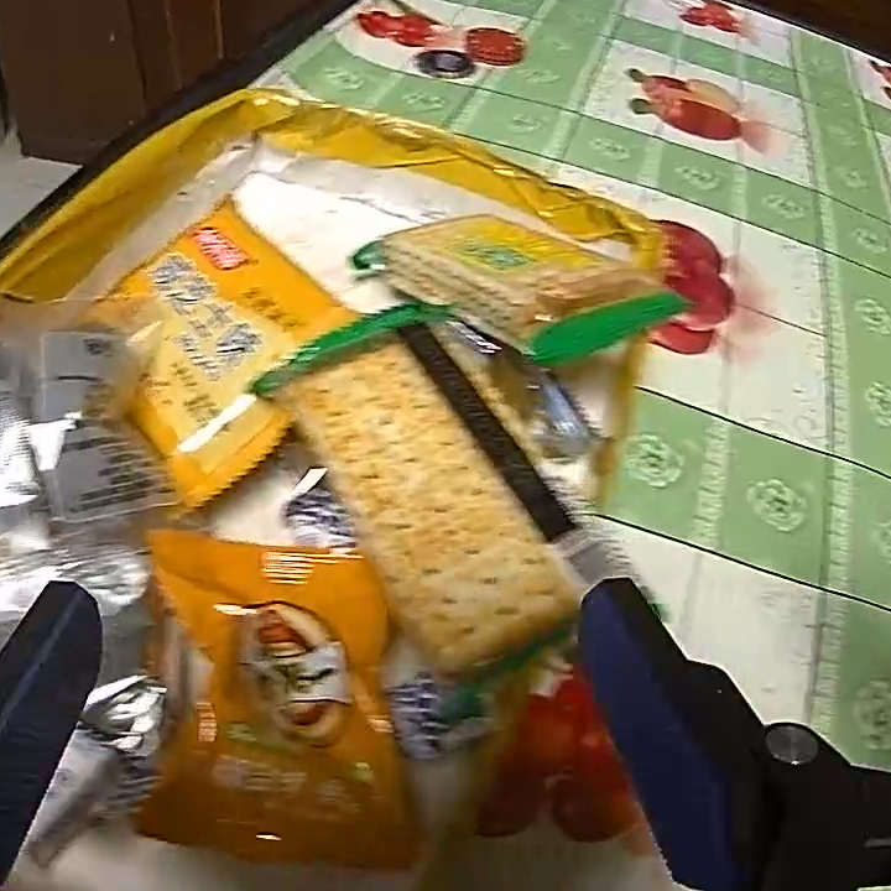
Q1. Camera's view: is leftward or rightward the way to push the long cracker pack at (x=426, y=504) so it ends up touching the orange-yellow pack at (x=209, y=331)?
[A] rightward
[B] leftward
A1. B

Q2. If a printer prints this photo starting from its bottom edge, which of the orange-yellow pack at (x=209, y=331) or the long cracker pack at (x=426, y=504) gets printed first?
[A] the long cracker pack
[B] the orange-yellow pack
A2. A

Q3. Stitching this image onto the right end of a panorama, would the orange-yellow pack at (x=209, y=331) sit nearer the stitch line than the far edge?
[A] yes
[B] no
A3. A

